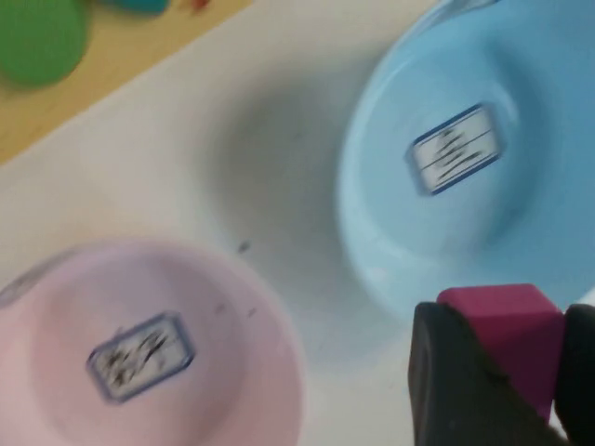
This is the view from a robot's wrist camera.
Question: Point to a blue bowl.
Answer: x=465, y=214

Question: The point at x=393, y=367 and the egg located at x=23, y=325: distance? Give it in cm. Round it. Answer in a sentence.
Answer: I can't see the egg here.

